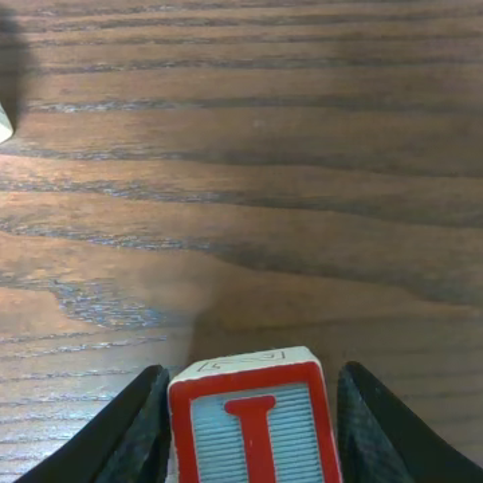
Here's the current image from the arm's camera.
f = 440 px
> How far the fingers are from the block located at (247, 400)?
15 mm
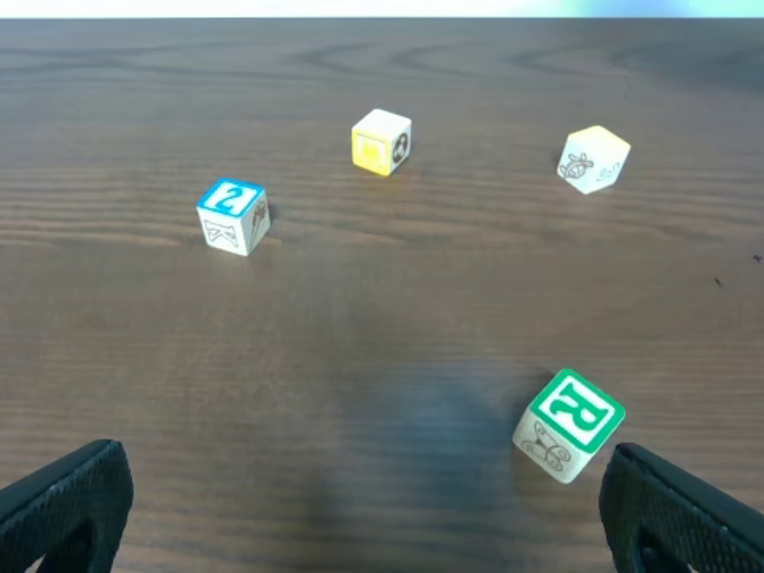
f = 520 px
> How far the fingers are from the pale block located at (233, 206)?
219 mm
